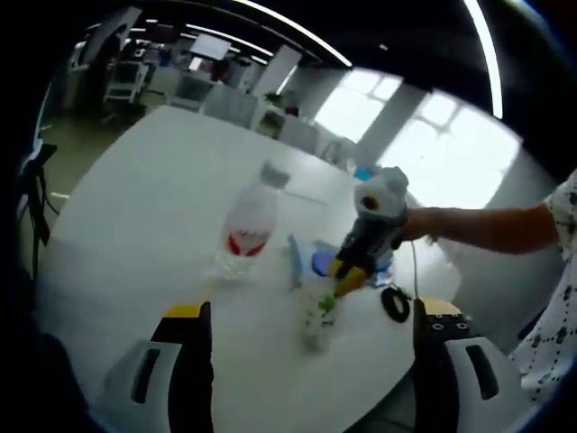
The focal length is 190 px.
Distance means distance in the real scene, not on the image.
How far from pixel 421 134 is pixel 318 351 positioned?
3.074m

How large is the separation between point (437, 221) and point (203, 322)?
358mm

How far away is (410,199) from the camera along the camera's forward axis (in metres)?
2.394

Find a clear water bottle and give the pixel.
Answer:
(249, 229)

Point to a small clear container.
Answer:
[317, 319]

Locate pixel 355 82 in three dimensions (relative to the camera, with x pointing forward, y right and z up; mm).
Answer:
(3335, 1090, 3116)

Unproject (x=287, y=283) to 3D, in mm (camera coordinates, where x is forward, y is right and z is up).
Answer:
(313, -33, -104)

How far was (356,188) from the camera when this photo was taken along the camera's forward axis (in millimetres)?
276

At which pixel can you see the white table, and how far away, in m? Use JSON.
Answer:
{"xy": [153, 198], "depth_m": 0.267}

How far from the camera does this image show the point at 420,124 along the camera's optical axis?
2296mm

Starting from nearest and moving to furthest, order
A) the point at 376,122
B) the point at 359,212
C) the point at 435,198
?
1. the point at 359,212
2. the point at 435,198
3. the point at 376,122

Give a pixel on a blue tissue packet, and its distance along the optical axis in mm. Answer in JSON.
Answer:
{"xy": [295, 261], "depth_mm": 367}

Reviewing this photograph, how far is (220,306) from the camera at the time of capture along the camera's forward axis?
0.710ft

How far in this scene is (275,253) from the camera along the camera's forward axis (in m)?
0.354

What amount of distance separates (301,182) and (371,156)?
2.675m

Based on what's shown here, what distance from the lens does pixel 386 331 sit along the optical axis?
339 mm

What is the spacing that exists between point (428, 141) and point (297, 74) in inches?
190.86

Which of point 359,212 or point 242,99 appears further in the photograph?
point 242,99

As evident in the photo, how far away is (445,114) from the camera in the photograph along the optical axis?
1958 millimetres

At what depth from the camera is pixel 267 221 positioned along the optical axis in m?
0.207

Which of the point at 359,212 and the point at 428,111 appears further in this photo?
the point at 428,111
